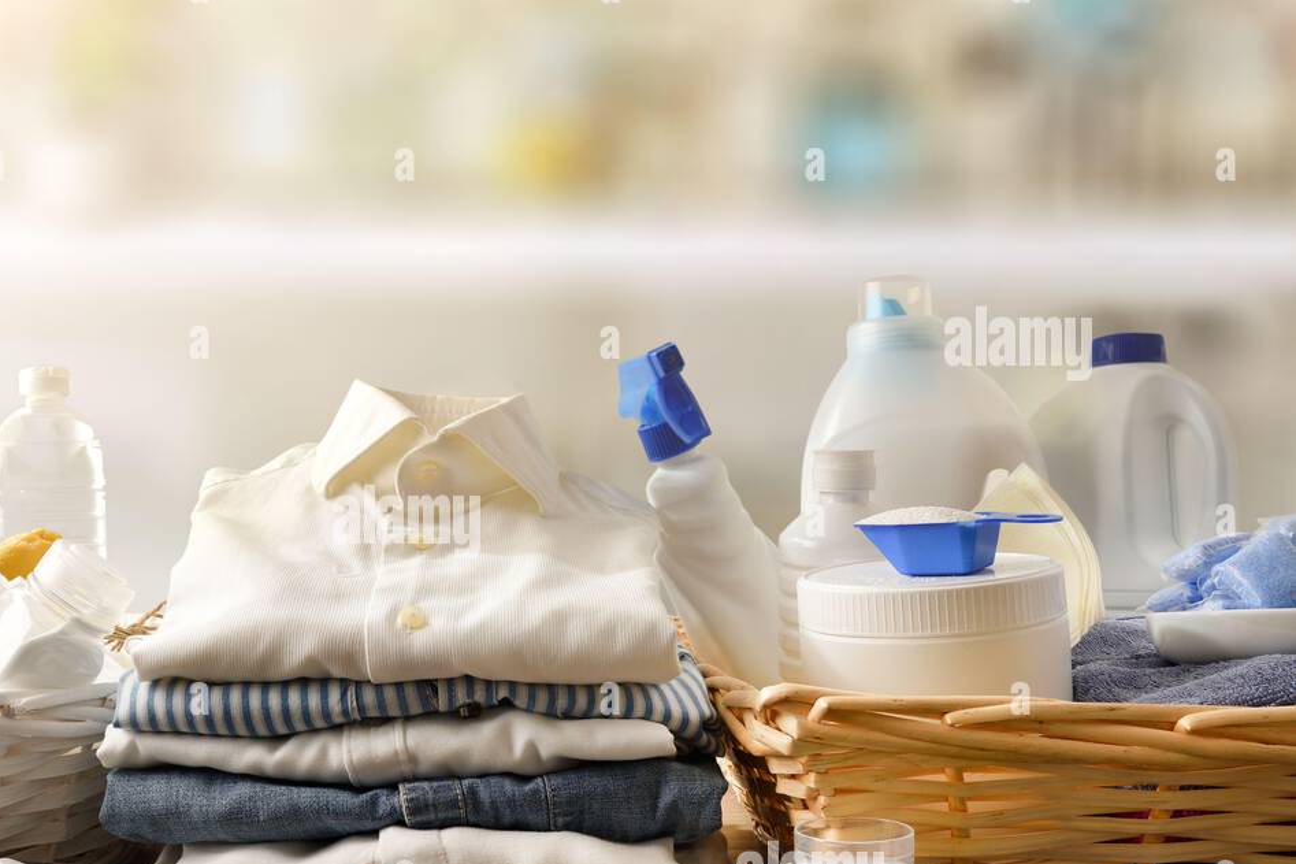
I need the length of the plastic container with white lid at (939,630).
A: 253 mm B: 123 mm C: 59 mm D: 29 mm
B
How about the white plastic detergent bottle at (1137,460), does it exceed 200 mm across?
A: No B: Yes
A
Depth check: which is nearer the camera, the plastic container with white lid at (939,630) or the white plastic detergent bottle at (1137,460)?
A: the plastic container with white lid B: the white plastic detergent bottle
A
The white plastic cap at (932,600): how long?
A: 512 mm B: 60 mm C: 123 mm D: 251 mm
C
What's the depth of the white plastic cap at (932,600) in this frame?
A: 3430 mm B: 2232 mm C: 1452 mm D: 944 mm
D
